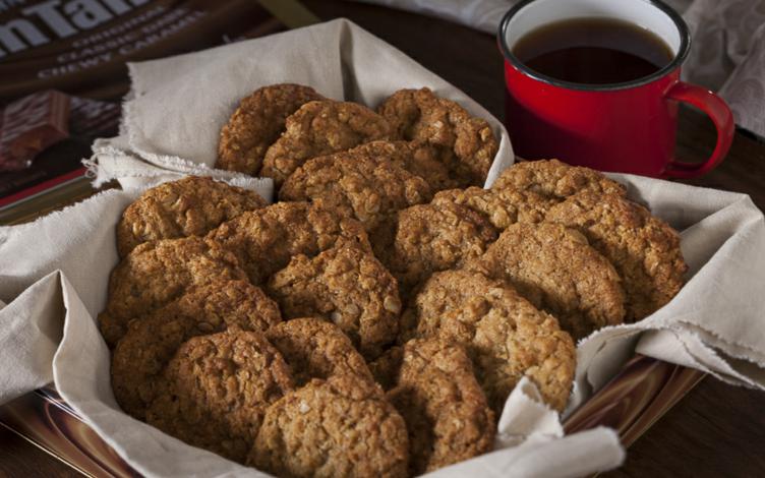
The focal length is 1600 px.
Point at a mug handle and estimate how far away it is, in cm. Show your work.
Position in the image: (716, 118)
Opposite edges: (700, 175), (705, 88)
Apparent size = √((705 − 700)² + (175 − 88)²) = 87 px
True size ≈ 4.1 cm
Depth = focal length × true size / apparent size = 1600 × 4.1 / 87 = 75.4 cm
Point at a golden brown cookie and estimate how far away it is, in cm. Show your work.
Position in the image: (177, 330)
Opposite edges: (112, 380), (256, 287)
Apparent size = √((256 − 112)² + (380 − 287)²) = 171 px
True size ≈ 7.2 cm
Depth = focal length × true size / apparent size = 1600 × 7.2 / 171 = 67.4 cm
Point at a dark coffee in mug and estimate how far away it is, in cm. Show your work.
Position in the image: (592, 51)
Opposite edges: (513, 49), (673, 55)
Apparent size = √((673 − 513)² + (55 − 49)²) = 160 px
True size ≈ 7.9 cm
Depth = focal length × true size / apparent size = 1600 × 7.9 / 160 = 79.0 cm
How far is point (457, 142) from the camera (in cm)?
75.7
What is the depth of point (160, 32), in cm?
95.7
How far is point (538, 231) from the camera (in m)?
0.685
